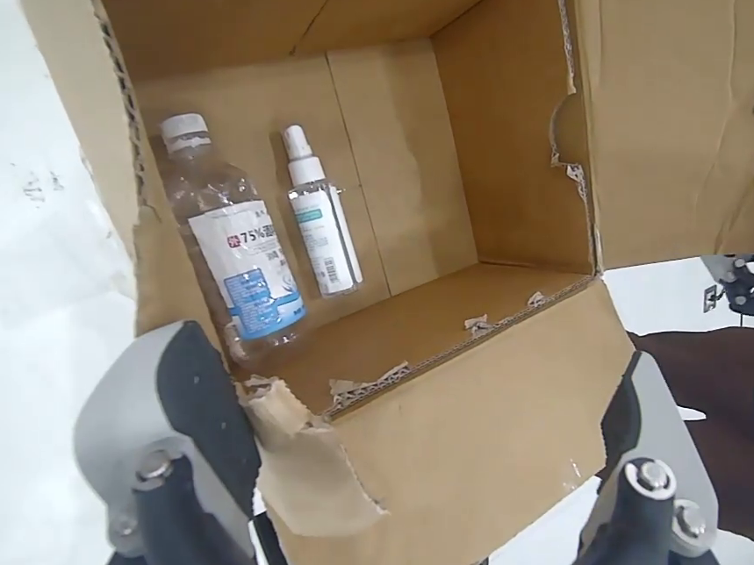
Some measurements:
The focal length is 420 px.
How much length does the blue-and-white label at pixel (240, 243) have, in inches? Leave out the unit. 3.5
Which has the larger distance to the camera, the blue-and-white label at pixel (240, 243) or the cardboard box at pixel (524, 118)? cardboard box
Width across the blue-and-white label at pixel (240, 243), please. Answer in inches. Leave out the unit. 1.9
